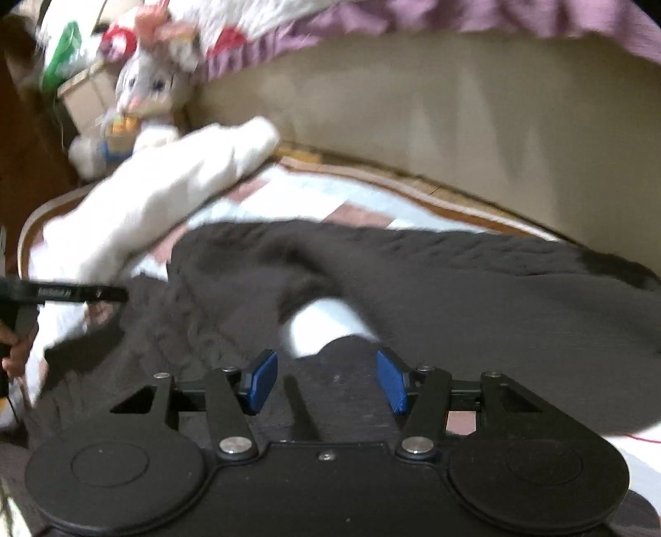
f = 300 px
Input: the depth at pixel 106,66? Report lengths in meters.
Output: 0.534 m
Input: Find the depth of pixel 278,172. Report lengths in meters.
Output: 0.413 m
Input: Could you estimate how far pixel 547,387 is from the camera? Report lengths in meters.
Output: 0.127 m
Input: What's the z-distance of pixel 501,116 from the camera? Report lengths in meters.
Output: 0.204 m
Input: hey which is further back, pixel 241,115 or pixel 81,262
Output: Pixel 241,115
Input: depth of pixel 392,304
Report lengths in meters.
Output: 0.178 m
Input: Straight-line distance, pixel 392,304 to pixel 547,387? Report lengths in meters.
Output: 0.107 m
